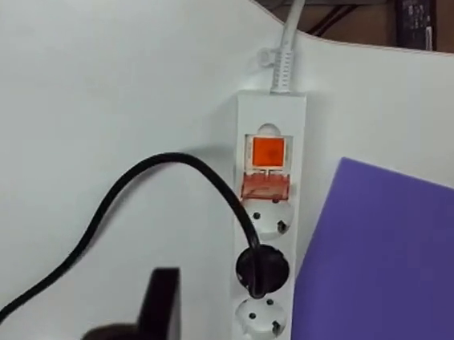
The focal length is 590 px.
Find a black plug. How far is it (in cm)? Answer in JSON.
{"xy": [276, 264], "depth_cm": 42.5}
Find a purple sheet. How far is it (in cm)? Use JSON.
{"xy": [418, 244], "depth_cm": 46.2}
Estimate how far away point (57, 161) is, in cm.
46.6
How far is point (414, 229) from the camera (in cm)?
45.9
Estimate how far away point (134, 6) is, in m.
0.421
